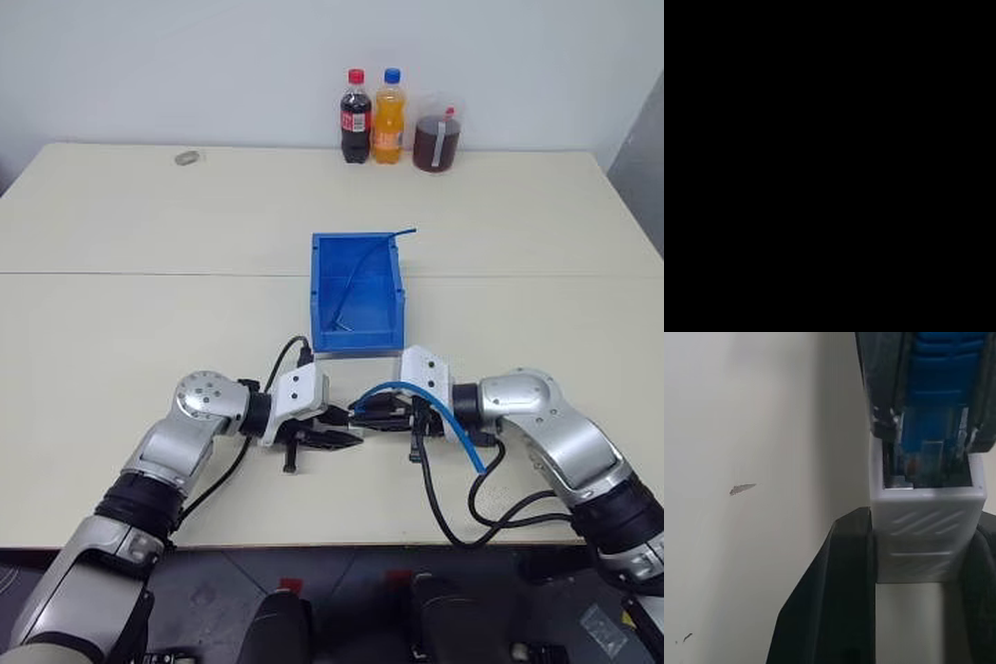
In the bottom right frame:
1. How do pixel (809, 363) and pixel (696, 609) compare, which is closer to the camera?
pixel (696, 609)
2. From where this photo was taken, how far away is pixel (736, 554)?
10.3 centimeters
3. What is the depth value of pixel (963, 538)?
7.7 centimeters
